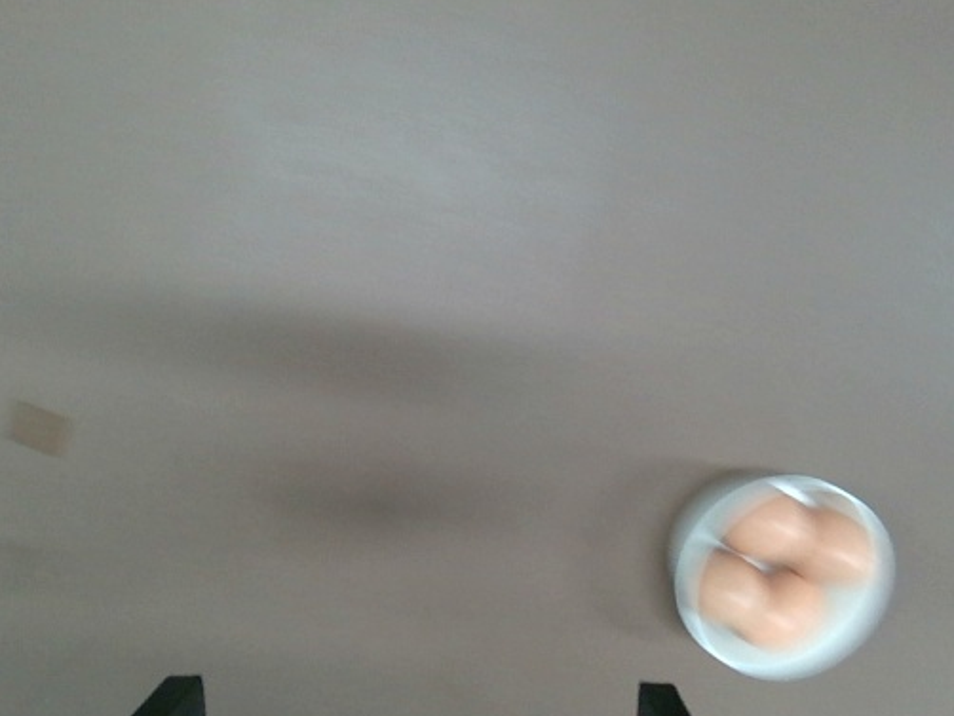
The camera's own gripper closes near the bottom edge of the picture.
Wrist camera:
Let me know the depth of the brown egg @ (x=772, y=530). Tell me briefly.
Around 15.7 inches.

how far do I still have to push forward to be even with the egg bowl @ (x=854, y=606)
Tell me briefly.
Still 10.1 inches.

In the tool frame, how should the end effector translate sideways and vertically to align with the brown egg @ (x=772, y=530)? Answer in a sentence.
Move 6.8 inches right and 0.9 inches down.

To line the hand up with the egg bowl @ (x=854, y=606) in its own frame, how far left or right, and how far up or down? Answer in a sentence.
The gripper should go 9.3 inches right and 3.0 inches down.

